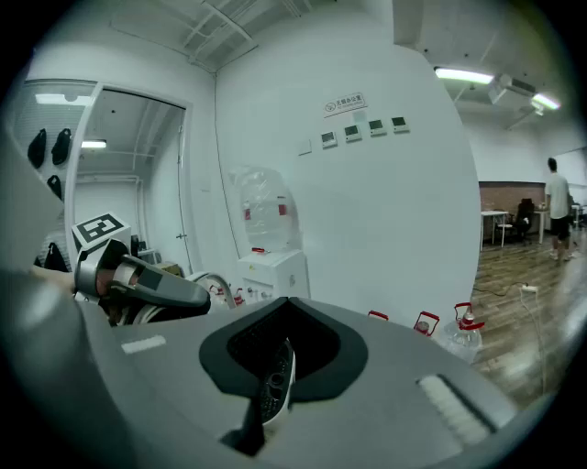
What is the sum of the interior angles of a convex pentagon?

The interior angles of a convex pentagon sum to 540 degrees.

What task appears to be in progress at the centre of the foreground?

Gripping or handling a dark, remote-like object

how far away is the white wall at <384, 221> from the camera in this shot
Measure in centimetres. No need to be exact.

approximately 61 centimetres

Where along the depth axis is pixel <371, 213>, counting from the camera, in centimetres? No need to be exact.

approximately 63 centimetres

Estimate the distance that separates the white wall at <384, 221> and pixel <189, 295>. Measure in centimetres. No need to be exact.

approximately 75 centimetres

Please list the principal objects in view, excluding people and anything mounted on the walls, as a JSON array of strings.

["water dispenser", "large water bottles with red handles", "black-and-white square marker", "robotic gripper", "dark object with buttons", "desk", "office chair", "door"]

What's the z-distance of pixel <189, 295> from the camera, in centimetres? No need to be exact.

approximately 12 centimetres

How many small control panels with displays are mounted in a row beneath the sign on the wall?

Four panels

